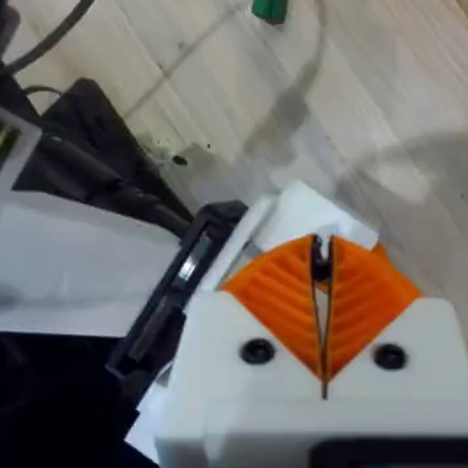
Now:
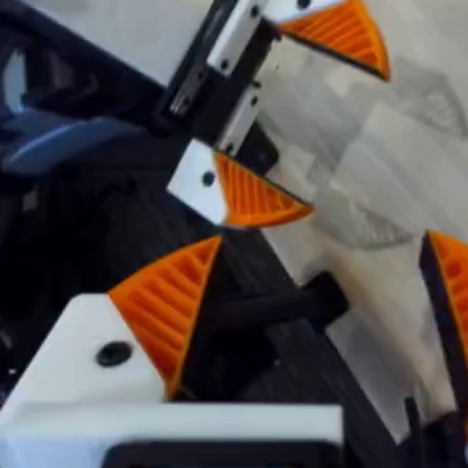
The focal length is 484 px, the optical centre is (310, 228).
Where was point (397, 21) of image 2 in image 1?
[363, 132]
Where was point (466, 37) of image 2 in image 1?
[438, 173]
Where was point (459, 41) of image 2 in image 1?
[431, 176]
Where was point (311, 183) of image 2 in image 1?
hidden
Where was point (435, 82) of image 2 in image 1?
[400, 214]
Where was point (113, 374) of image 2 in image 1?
on the gripper
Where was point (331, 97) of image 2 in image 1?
hidden
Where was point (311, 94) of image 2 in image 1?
[253, 189]
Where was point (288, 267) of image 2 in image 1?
hidden
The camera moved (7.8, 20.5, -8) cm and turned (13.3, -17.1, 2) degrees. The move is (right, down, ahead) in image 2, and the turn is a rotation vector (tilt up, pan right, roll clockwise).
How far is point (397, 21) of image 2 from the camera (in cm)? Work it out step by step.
In image 1: (363, 132)
Lens distortion: small
Corrected for the turn = (363, 132) rotated by (-13.3, 17.1, -2) degrees = (515, 239)
Disparity in y = 239 − 21 = 218 px
Pixels from centre = 239 − 228 = 11 px
Depth = (focal length × move down − pixels from centre × move ahead) ÷ disparity = (484 × 20.5 − 11 × (-8)) ÷ 218 = (9922 − (-88)) ÷ 218 = 10010 ÷ 218 = 45.9 cm
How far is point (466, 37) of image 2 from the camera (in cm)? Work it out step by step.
In image 1: (438, 173)
Lens distortion: small
Corrected for the turn = (438, 173) rotated by (-13.3, 17.1, -2) degrees = (612, 279)
Disparity in y = 279 − 37 = 242 px
Pixels from centre = 279 − 228 = 51 px
Depth = (focal length × move down − pixels from centre × move ahead) ÷ disparity = (484 × 20.5 − 51 × (-8)) ÷ 242 = (9922 − (-408)) ÷ 242 = 10330 ÷ 242 = 42.7 cm
